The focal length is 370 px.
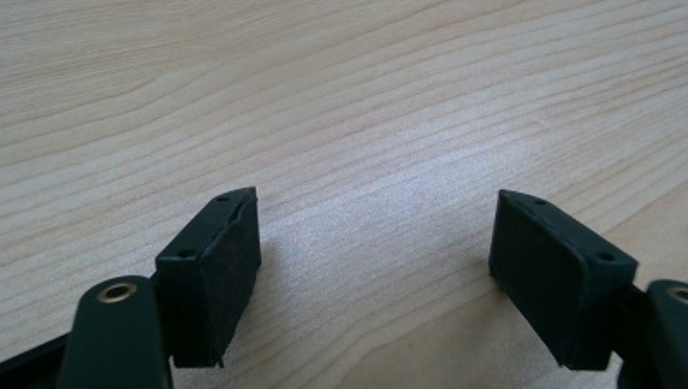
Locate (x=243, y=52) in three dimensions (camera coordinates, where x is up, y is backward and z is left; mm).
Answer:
(57, -150, 41)

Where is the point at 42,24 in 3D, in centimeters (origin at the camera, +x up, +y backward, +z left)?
(7.2, -15.7, 12.9)

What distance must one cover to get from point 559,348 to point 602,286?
0.048 feet

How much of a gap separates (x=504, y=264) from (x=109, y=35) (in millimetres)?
173

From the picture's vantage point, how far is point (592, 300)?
0.06 m

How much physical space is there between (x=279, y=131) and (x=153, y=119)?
0.05 meters

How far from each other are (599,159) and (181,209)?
13.7 cm

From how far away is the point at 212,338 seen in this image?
0.07m

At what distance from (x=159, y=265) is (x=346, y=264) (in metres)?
0.05

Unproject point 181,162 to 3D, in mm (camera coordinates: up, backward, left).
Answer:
(11, -123, 54)

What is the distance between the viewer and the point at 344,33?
15.6cm

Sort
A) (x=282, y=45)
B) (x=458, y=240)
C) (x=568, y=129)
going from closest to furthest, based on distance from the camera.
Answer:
(x=458, y=240)
(x=568, y=129)
(x=282, y=45)

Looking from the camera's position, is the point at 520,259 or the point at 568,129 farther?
the point at 568,129

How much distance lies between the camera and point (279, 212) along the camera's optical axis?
4.49 inches

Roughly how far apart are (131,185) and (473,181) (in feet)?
0.36

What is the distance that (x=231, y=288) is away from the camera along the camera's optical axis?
0.07 meters

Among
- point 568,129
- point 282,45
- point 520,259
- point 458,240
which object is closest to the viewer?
point 520,259

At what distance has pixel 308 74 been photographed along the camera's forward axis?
14.4 centimetres

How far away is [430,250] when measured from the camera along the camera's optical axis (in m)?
0.11

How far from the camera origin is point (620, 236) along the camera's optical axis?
11.1cm

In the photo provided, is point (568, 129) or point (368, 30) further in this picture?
point (368, 30)

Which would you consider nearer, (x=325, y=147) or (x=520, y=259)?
(x=520, y=259)

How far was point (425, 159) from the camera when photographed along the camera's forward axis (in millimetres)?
124
